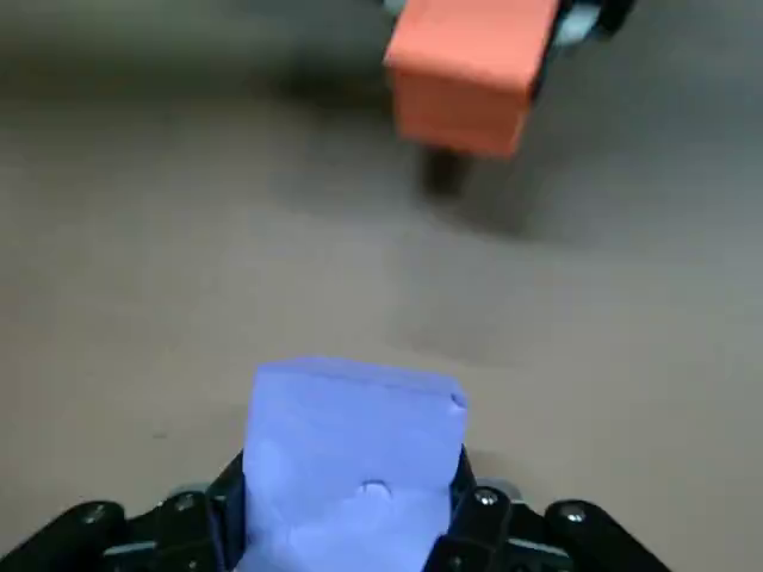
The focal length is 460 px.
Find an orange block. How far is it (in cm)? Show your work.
Location: (461, 58)
Edge pixels: (388, 49), (534, 81)
Apparent size = √((534 − 388)² + (81 − 49)²) = 149 px
Physical size ≈ 5.3 cm
Depth = focal length × physical size / apparent size = 460 × 5.3 / 149 = 16.4 cm
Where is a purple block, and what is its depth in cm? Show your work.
Location: (353, 446)
Edge pixels: (244, 464), (455, 466)
Apparent size = √((455 − 244)² + (466 − 464)²) = 211 px
Physical size ≈ 5.8 cm
Depth = focal length × physical size / apparent size = 460 × 5.8 / 211 = 12.6 cm
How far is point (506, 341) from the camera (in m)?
0.261
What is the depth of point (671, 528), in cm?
23.4
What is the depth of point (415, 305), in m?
0.272
